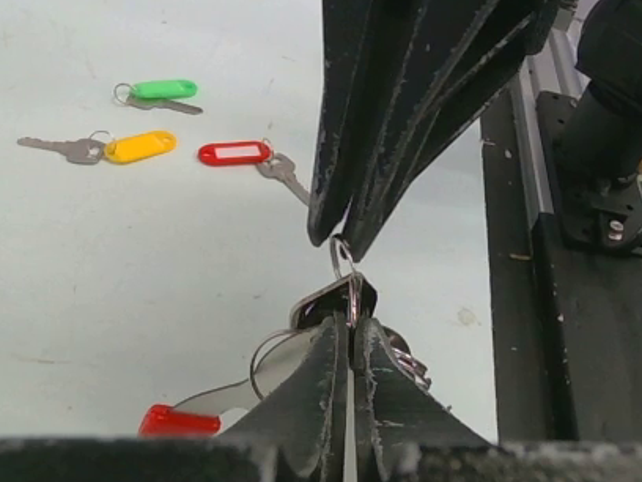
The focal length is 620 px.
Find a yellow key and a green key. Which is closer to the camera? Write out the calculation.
Yellow key: at (151, 144), depth ≈ 40.9 cm
Green key: at (161, 88), depth ≈ 45.3 cm
Comparison: 40.9 < 45.3
Closer: yellow key
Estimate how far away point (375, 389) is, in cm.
9.5
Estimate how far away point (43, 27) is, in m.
0.490
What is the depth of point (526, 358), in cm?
35.9
